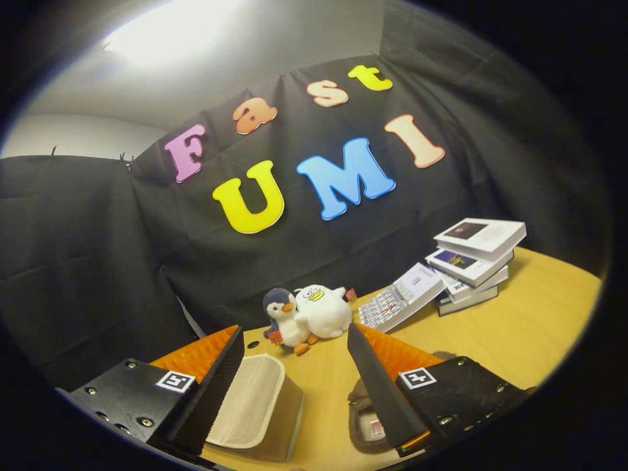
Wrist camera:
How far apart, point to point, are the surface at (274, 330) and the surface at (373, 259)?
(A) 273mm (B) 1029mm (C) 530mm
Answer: C
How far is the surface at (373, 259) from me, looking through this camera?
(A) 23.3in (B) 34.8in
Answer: B
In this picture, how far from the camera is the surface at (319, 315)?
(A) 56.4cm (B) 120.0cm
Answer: A
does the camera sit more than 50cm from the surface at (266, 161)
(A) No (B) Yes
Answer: B
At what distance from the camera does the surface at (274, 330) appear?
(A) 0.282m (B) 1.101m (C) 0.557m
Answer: C
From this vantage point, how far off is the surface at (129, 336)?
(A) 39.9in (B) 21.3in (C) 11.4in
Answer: B
